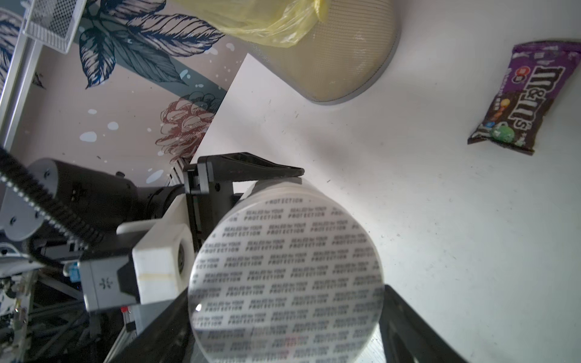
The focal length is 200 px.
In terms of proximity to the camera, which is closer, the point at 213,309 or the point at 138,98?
the point at 213,309

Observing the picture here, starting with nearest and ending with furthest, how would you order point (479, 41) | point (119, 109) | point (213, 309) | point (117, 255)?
point (213, 309) < point (117, 255) < point (479, 41) < point (119, 109)

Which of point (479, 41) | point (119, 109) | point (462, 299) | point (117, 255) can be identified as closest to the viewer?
point (117, 255)

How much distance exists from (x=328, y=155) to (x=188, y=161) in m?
0.563

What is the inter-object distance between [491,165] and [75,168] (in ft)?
1.412

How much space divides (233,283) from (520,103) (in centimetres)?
34.3

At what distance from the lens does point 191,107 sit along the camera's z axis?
0.656 meters

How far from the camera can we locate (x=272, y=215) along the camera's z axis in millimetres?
78

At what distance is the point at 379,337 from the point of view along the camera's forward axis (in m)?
0.294

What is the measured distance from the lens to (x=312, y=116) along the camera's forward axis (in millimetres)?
423

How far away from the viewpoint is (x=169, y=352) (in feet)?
0.240

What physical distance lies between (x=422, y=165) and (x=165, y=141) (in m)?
0.712

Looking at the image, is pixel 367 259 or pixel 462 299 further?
pixel 462 299

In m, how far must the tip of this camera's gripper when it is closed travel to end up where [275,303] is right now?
0.017

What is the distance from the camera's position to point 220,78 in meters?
0.657

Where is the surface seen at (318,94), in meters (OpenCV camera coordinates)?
(0.052, -0.140, 0.361)

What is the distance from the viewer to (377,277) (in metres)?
0.084

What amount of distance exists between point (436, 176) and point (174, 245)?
322 mm

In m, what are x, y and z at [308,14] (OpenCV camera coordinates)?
(0.019, -0.149, 0.198)

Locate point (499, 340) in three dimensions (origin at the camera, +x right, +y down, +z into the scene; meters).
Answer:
(0.236, 0.169, 0.228)

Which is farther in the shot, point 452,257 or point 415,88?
point 415,88

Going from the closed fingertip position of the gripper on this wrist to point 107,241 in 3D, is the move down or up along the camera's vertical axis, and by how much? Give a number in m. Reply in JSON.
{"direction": "up", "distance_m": 0.018}

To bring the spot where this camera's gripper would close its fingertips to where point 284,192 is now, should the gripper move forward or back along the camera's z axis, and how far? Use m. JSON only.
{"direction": "back", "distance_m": 0.017}

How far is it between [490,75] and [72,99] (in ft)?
2.672

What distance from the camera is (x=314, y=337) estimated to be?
8.2cm

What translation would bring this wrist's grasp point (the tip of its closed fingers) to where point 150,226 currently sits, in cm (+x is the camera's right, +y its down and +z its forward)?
(-9.0, -2.2, 3.6)

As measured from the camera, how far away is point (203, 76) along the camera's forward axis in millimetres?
625
